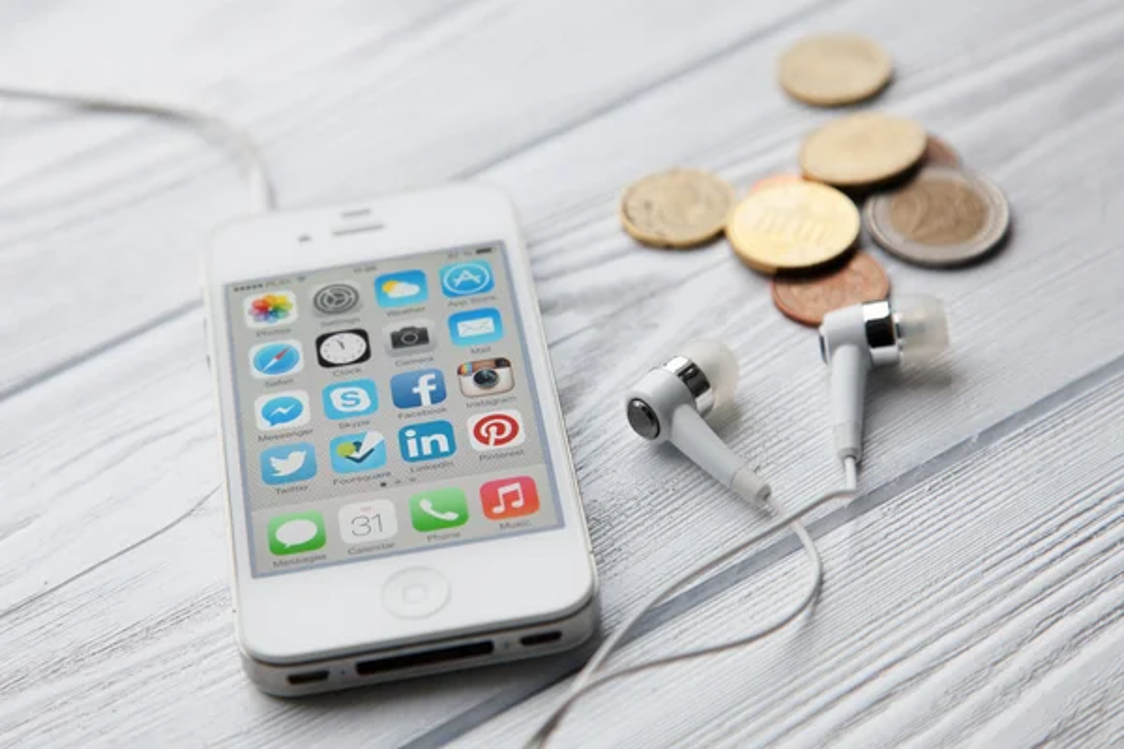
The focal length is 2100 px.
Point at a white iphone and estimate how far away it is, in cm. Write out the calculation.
Location: (392, 444)
Edge pixels: (354, 205), (426, 673)
Apparent size = sqrt((426 - 354)^2 + (673 - 205)^2) = 474 px
Physical size ≈ 7.9 cm
Distance from the camera = focal length * physical size / apparent size = 2100 * 7.9 / 474 = 35.0 cm
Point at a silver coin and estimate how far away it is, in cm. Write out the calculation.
Location: (939, 218)
Edge pixels: (866, 223), (1010, 214)
Apparent size = sqrt((1010 - 866)^2 + (223 - 214)^2) = 144 px
Physical size ≈ 2.7 cm
Distance from the camera = focal length * physical size / apparent size = 2100 * 2.7 / 144 = 39.4 cm
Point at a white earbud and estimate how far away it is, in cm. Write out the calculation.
Location: (875, 349)
Edge pixels: (832, 431), (916, 294)
Apparent size = sqrt((916 - 832)^2 + (431 - 294)^2) = 161 px
Physical size ≈ 2.8 cm
Distance from the camera = focal length * physical size / apparent size = 2100 * 2.8 / 161 = 36.5 cm
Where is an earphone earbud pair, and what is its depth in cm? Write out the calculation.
Location: (716, 384)
Edge pixels: (637, 433), (945, 328)
Apparent size = sqrt((945 - 637)^2 + (433 - 328)^2) = 325 px
Physical size ≈ 5.5 cm
Distance from the camera = focal length * physical size / apparent size = 2100 * 5.5 / 325 = 35.5 cm
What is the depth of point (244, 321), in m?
0.366
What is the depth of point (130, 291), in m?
0.395
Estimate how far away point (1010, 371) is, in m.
0.364
